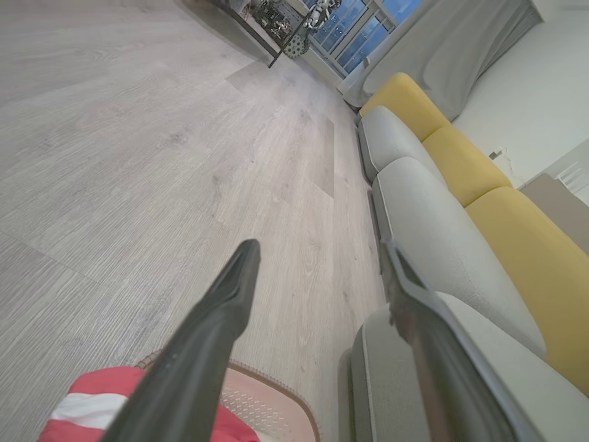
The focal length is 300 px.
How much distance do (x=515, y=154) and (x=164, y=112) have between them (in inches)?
93.57

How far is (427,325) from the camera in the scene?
0.247 feet

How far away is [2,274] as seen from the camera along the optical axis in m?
0.47

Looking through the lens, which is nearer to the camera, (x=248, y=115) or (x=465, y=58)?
(x=248, y=115)

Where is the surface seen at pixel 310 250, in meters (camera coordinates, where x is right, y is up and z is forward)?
(0.053, -0.097, 1.021)

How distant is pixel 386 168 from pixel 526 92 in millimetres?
1824

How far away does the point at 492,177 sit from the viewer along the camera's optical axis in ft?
5.85

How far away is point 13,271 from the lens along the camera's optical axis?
18.88 inches

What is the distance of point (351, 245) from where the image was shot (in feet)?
4.06

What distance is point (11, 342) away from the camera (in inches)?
16.85

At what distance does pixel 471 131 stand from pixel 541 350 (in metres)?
2.31

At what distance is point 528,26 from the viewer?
2770 millimetres

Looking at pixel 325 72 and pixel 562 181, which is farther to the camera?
pixel 325 72

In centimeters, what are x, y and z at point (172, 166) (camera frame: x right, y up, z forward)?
(-32.9, 14.8, 84.5)

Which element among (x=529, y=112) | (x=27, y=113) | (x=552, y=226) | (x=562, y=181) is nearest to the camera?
(x=27, y=113)

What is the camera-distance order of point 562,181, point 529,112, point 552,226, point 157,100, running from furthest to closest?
point 529,112, point 562,181, point 552,226, point 157,100

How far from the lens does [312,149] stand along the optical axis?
64.77 inches

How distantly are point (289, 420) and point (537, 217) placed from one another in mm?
1616

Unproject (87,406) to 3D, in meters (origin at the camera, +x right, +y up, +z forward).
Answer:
(-0.196, -0.175, 0.301)

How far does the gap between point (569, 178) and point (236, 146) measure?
2.23 m

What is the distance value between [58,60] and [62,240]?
1.874 feet

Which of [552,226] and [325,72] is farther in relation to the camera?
[325,72]

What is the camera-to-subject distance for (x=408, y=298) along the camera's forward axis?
0.275ft
